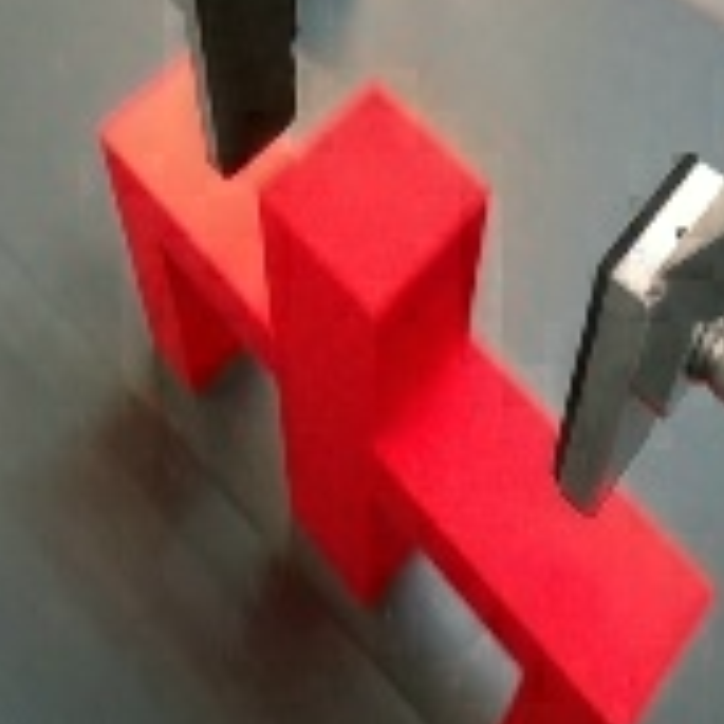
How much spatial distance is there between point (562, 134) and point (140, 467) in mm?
175

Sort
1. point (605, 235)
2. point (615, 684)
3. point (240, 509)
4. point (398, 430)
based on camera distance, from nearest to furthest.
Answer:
1. point (615, 684)
2. point (398, 430)
3. point (240, 509)
4. point (605, 235)

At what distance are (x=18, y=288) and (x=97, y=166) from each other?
0.185 feet

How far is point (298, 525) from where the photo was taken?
0.766ft

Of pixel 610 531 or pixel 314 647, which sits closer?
pixel 610 531

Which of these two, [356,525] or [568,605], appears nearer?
[568,605]

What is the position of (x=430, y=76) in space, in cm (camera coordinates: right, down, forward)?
(2.5, -7.8, 31.1)

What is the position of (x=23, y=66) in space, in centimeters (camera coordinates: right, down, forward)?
(-12.6, -8.2, 31.3)

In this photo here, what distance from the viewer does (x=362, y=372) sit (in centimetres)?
15.4

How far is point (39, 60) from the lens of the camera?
314 millimetres

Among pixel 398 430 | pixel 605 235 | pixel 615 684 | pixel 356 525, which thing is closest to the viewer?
pixel 615 684

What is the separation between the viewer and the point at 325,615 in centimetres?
21.0

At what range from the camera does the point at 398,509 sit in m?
0.172

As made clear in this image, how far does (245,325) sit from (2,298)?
0.307ft

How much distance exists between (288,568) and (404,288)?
95 mm

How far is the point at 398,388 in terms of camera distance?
16.2 centimetres

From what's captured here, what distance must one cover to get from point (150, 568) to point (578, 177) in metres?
0.181

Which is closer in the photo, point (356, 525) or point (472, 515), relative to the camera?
point (472, 515)

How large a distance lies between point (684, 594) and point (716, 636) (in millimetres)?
79

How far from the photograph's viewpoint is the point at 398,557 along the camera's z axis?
0.219 meters

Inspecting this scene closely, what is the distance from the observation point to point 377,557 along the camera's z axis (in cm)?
20.7

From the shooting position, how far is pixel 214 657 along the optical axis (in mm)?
179

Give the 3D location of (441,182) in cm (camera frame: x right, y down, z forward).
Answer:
(1.4, -2.4, 15.2)
